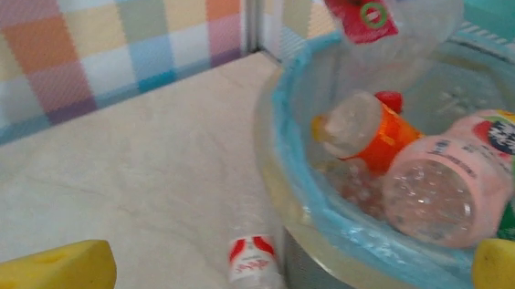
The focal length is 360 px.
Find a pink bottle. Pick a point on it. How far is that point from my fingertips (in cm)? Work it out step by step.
Where the fingertips would meet: at (293, 259), depth ≈ 9.3 cm
Pink bottle: at (449, 186), depth ≈ 19.9 cm
Forward = object depth − fingertip depth = 19.9 − 9.3 = 10.6 cm
Right of the fingertips ≈ 8.9 cm
Down from the fingertips ≈ 0.0 cm
Distance = √(forward² + right² + down²) = √(10.6² + 8.9² + 0.0²) = 13.8 cm
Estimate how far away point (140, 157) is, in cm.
58.4
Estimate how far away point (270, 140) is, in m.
0.24
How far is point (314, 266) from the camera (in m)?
0.32
